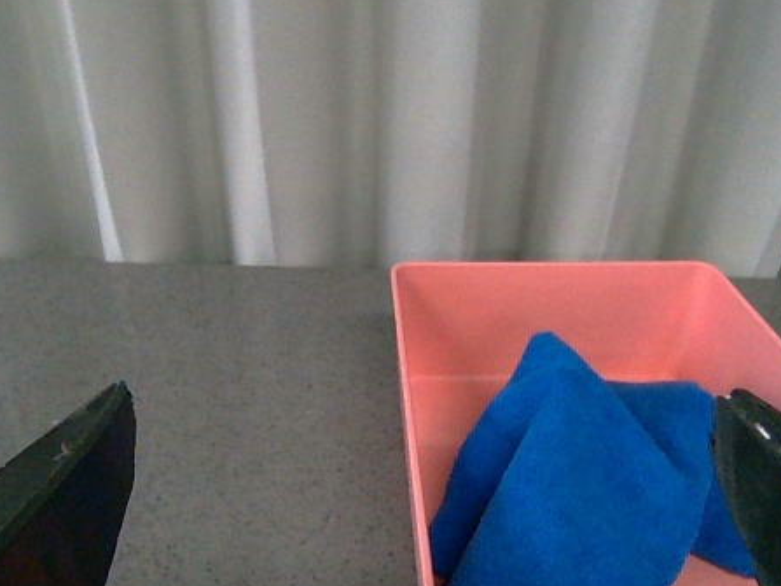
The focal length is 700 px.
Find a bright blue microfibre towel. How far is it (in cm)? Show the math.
Location: (566, 523)
Endpoints: (450, 480), (682, 562)
Size in pixels = sqrt((682 - 450)^2 + (562 - 480)^2) = 246 px
Physical size ≈ 12.9 cm
Depth = focal length * physical size / size in pixels = 700 * 12.9 / 246 = 36.7 cm
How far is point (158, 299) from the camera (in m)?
0.67
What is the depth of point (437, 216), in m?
0.69
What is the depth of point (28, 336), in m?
0.62
